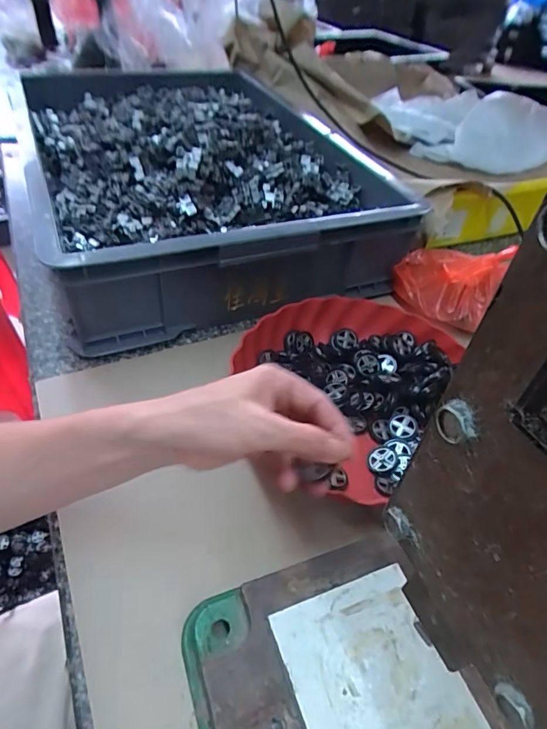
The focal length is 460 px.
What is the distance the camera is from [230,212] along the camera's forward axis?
617 mm

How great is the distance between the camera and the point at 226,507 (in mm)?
367

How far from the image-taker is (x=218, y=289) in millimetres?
496

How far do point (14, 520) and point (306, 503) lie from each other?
0.708 feet

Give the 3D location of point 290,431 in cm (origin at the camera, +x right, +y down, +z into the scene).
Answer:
(1.0, 4.0, 27.8)

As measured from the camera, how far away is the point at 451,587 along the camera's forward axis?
0.141m

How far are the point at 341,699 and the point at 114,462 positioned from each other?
18.8cm

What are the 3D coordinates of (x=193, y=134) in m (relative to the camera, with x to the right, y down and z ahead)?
(-0.111, -0.321, 0.642)

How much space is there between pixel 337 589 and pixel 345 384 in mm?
213

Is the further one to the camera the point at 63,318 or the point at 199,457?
the point at 63,318

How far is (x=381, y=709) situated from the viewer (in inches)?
9.79

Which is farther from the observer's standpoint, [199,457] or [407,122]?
[407,122]

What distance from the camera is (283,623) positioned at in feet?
0.897

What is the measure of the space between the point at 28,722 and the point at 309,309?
0.471 meters

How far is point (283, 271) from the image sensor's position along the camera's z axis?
503mm

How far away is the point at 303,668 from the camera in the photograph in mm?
259

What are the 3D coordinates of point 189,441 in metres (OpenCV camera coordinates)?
(-0.051, 0.046, 0.278)

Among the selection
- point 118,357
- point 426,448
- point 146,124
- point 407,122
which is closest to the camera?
point 426,448

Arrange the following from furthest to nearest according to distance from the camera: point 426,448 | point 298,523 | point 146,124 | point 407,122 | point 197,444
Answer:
point 407,122
point 146,124
point 298,523
point 197,444
point 426,448

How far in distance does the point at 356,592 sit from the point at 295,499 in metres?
0.100

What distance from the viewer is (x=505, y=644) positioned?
12.4cm

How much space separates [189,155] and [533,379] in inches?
24.14

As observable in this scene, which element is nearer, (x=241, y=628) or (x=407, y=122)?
(x=241, y=628)
